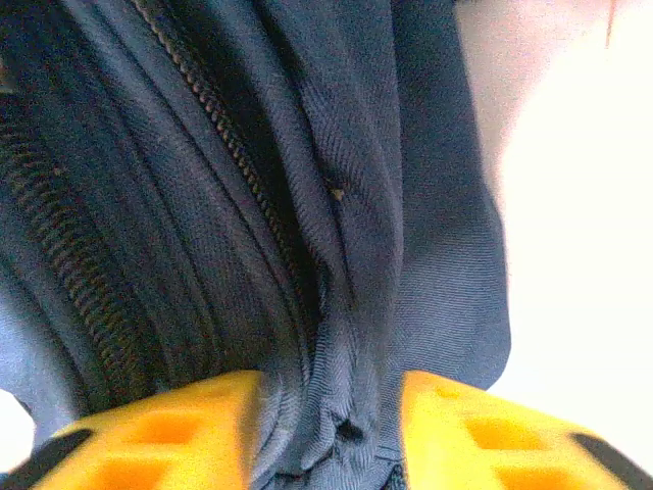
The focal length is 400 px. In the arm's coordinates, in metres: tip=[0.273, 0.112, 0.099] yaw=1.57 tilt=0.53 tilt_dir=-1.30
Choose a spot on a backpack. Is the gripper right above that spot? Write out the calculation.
Backpack: at (243, 186)
Where the gripper would land: (336, 379)
Offset right in the image ≈ -0.023 m
Offset up in the image ≈ 0.045 m
Image right, in the arm's axes = (cos(yaw), sin(yaw)) = (cos(1.57), sin(1.57)) = (0.001, 1.000)
Image up, in the arm's axes = (-sin(yaw), cos(yaw)) = (-1.000, 0.001)
Move = offset right · image right + offset up · image up = -0.023 · (0.001, 1.000) + 0.045 · (-1.000, 0.001) = (-0.045, -0.023) m
Goal = tip + move = (0.273, 0.112) + (-0.045, -0.023) = (0.228, 0.089) m
Distance to move = √((-0.045)² + (-0.023)²) = 0.051 m
Lined up (within 0.02 m)? 0.051 ≥ 0.02, so no
